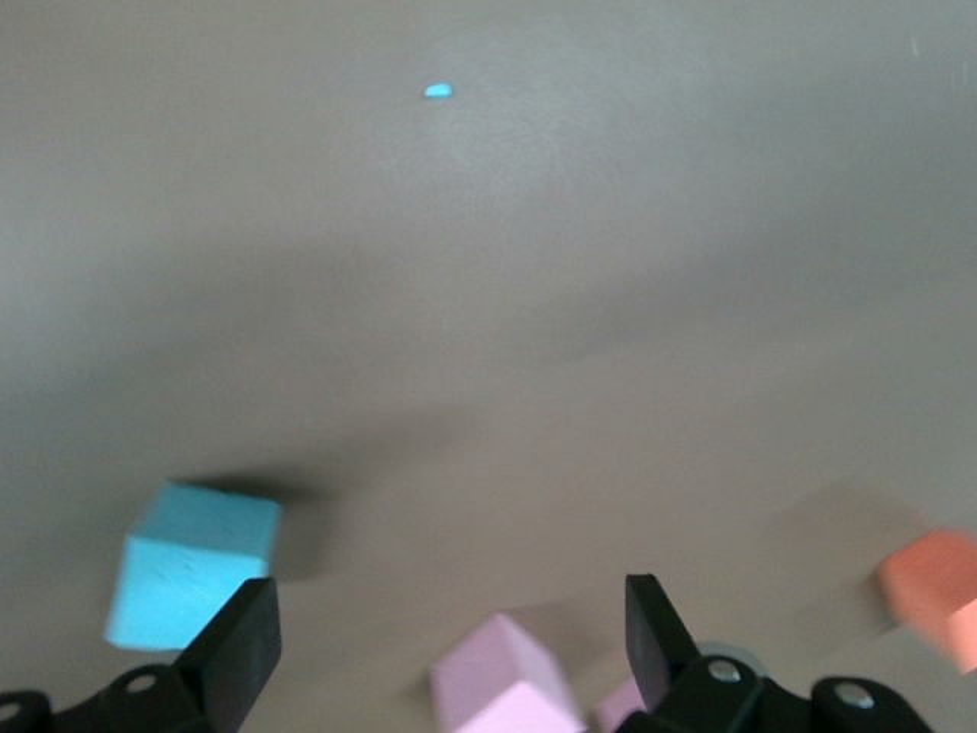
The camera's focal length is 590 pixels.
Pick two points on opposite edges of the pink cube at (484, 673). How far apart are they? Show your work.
Actual size ≈ 8.6 cm
Endpoints: (432, 673), (561, 673)
Size in pixels = 561 − 432 = 129 px
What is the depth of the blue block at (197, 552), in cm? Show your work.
Actual size ≈ 7.9 cm
Endpoints: (176, 648), (211, 490)
Size in pixels = √((211 − 176)² + (648 − 490)²) = 162 px
Depth = focal length × actual size / size in pixels = 590 × 7.9 / 162 = 28.8 cm
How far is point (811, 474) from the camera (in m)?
0.416
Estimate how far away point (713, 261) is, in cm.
35.5
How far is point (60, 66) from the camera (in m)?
0.264
